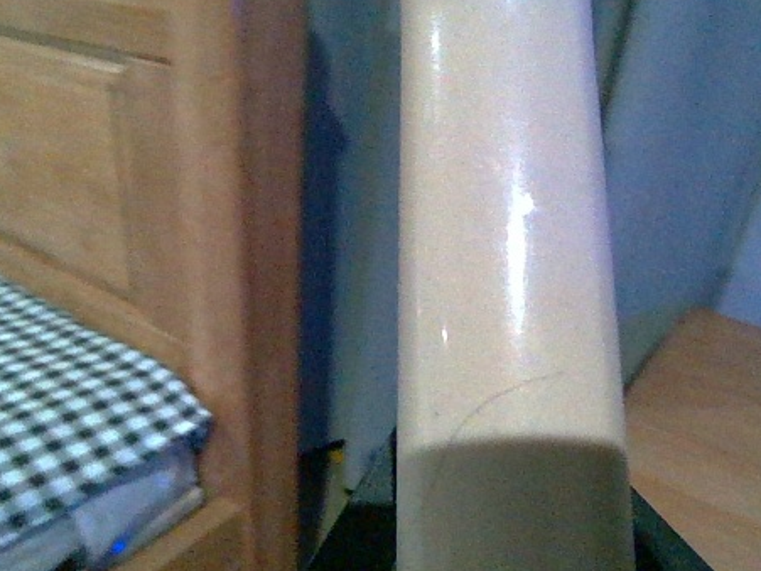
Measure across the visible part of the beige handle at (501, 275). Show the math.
Physical span: about 2.4 cm
Endpoints: (400, 279), (610, 271)
Apparent span = sqrt((610 - 400)^2 + (279 - 271)^2) = 210 px
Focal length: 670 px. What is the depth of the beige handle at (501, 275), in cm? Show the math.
Distance = focal length * physical span / apparent span = 670 * 2.4 / 210 = 7.7 cm
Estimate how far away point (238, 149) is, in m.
0.426
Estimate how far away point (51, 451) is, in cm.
42.6
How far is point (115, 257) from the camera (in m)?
0.536
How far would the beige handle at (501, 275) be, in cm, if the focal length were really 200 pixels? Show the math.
Distance = focal length * physical span / apparent span = 200 * 2.4 / 210 = 2.3 cm
